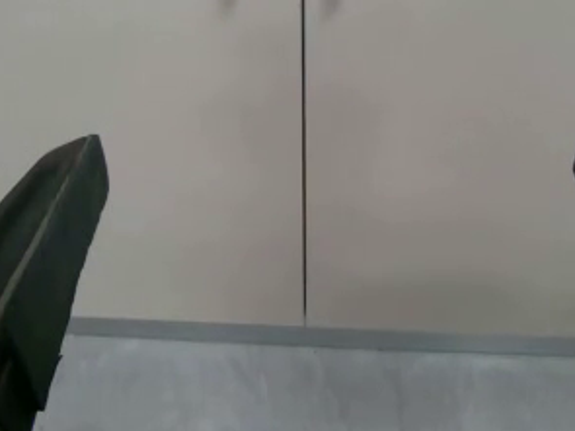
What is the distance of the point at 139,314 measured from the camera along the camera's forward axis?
31.01 inches

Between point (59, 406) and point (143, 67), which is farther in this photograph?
point (59, 406)

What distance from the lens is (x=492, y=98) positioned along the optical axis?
555 mm

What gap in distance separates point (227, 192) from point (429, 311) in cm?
29.5

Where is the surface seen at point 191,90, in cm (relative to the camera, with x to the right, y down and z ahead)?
(-8.7, -11.2, 56.6)

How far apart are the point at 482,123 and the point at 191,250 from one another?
0.338m

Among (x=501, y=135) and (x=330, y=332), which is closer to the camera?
(x=501, y=135)

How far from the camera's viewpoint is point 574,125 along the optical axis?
570 mm

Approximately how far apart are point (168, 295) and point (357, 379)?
11.01 inches

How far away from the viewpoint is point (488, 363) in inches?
34.09

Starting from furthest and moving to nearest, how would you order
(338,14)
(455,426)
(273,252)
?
(455,426) > (273,252) > (338,14)

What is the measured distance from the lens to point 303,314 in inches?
30.66

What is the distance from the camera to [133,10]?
515 mm

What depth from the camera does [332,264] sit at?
714 mm

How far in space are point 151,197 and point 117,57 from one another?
16.4cm

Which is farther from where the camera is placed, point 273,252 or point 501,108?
point 273,252

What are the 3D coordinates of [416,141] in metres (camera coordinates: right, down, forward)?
(0.120, -0.070, 0.591)

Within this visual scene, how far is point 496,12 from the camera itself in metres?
0.500

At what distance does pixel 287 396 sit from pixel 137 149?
400 mm

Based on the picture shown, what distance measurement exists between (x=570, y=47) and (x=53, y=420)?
0.736 meters

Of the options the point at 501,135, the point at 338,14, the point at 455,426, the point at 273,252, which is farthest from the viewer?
the point at 455,426

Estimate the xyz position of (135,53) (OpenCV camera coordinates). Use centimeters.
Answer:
(-13.2, -14.0, 54.2)

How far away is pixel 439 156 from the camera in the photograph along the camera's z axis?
0.603 metres
